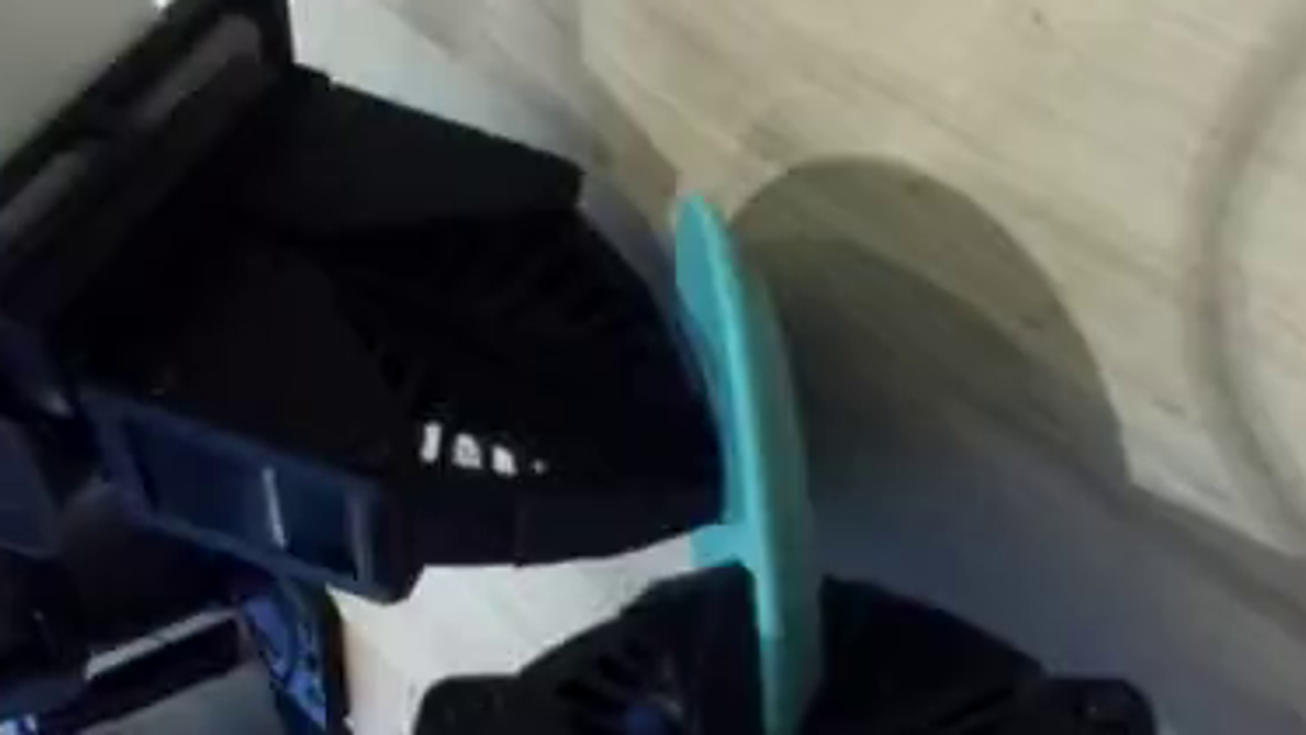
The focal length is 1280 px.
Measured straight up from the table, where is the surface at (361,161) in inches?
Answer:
1.8 inches
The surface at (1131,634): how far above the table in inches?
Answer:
0.0 inches
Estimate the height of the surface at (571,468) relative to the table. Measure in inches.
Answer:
1.8 inches
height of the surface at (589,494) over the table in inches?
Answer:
1.7 inches
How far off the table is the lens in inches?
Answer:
6.1 inches
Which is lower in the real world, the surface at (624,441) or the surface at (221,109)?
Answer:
the surface at (624,441)
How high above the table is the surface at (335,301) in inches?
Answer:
2.6 inches
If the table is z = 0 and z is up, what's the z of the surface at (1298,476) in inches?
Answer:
0.0 inches
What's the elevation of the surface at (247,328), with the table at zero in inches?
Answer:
3.2 inches
